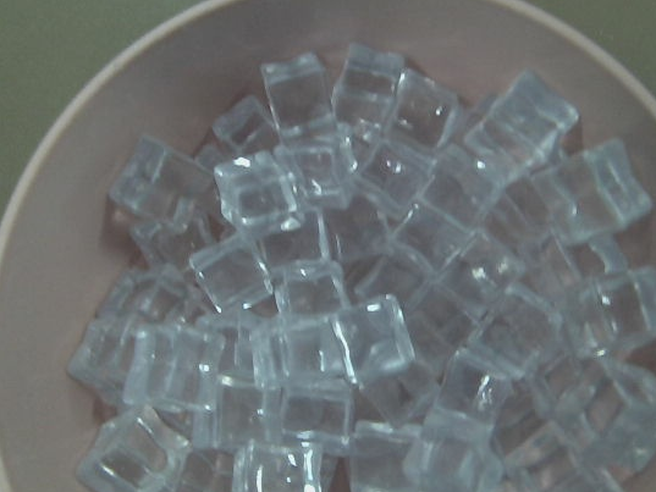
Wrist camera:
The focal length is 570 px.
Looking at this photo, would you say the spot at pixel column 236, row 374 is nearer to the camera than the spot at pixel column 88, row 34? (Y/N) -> Y
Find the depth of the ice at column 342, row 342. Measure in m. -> 0.189 m
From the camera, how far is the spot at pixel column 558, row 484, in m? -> 0.175 m
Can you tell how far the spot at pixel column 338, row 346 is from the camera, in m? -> 0.189 m
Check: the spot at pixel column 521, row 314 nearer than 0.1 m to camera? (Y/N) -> N
